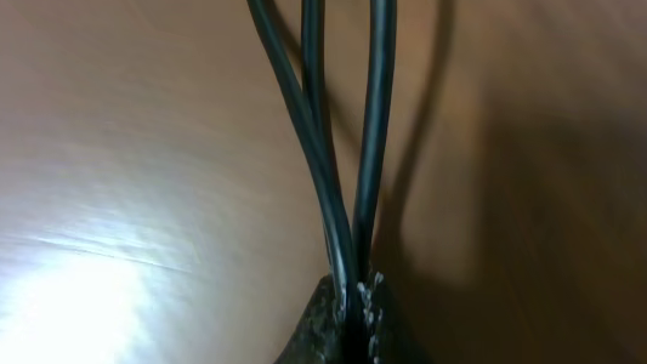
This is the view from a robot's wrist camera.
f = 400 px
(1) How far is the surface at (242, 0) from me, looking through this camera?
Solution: about 11.0 cm
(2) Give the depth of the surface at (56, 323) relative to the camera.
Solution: about 9.8 cm
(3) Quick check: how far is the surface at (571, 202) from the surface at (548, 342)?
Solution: about 3.9 cm
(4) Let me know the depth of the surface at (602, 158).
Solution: about 11.0 cm
